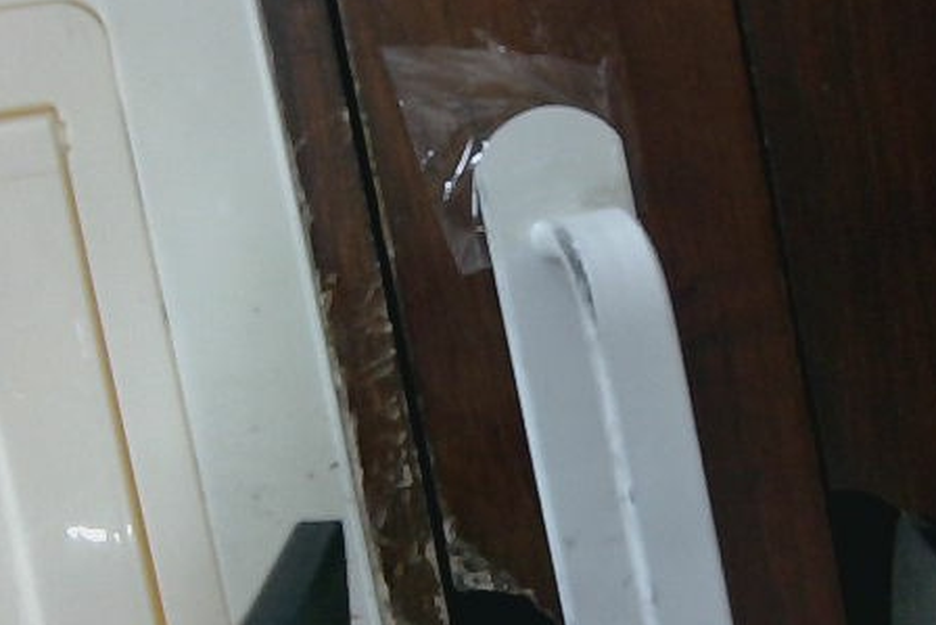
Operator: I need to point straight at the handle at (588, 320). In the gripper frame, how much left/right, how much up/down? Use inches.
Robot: 0.2 in left / 1.3 in up.
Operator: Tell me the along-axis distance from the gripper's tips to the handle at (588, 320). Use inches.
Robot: Approximately 0.4 in.
